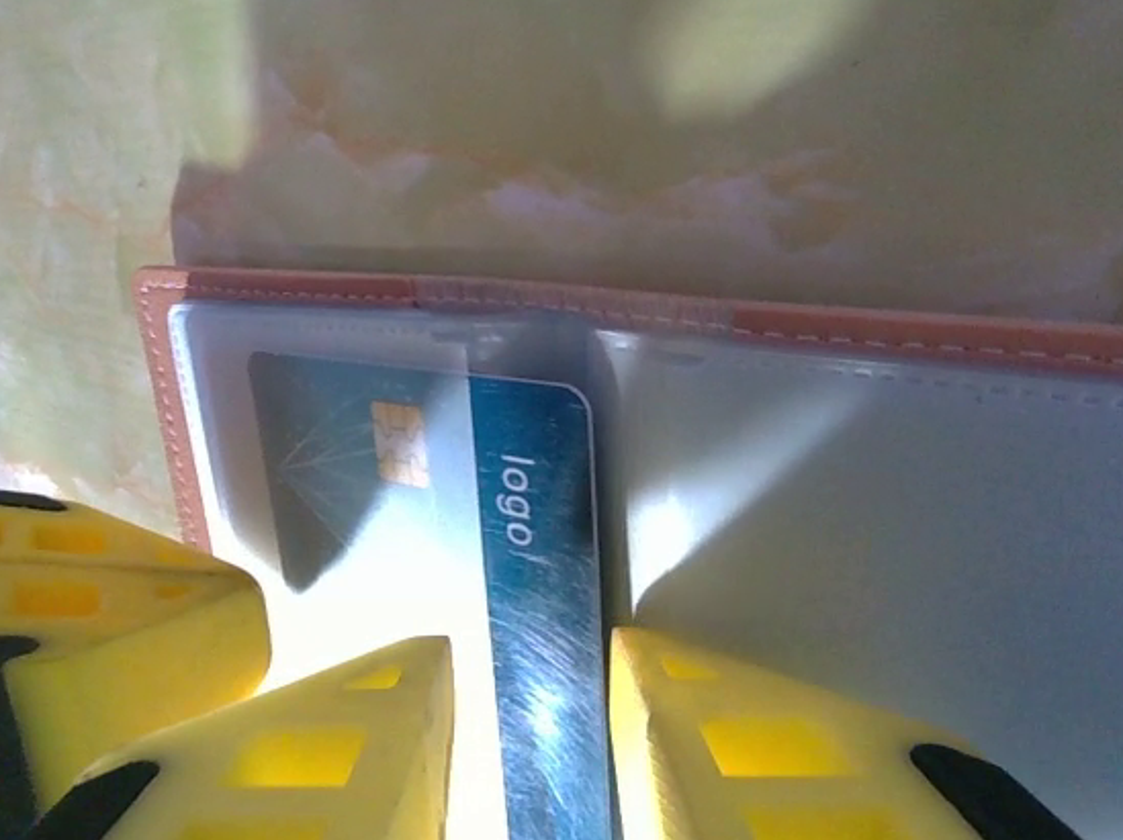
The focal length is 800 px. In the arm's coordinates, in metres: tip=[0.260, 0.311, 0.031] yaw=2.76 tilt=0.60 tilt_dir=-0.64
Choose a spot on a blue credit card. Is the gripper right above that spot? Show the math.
Blue credit card: pixel (532, 501)
Going straight down, the gripper lands at: (578, 622)
Gap right in the image ≈ -0.006 m
Gap up in the image ≈ 0.016 m
Image right, in the arm's axes = (cos(yaw), sin(yaw)) = (cos(2.76), sin(2.76)) = (-0.928, 0.372)
Image up, in the arm's axes = (-sin(yaw), cos(yaw)) = (-0.372, -0.928)
Move = gap right × image right + gap up × image up = -0.006 × (-0.928, 0.372) + 0.016 × (-0.372, -0.928) = (0.000, -0.017) m
Goal = tip + move = (0.260, 0.311) + (0.000, -0.017) = (0.260, 0.294) m
Length of the move = √(0.000² + (-0.017)²) = 0.017 m
Lined up (within 0.02 m)? 0.017 < 0.02, so yes
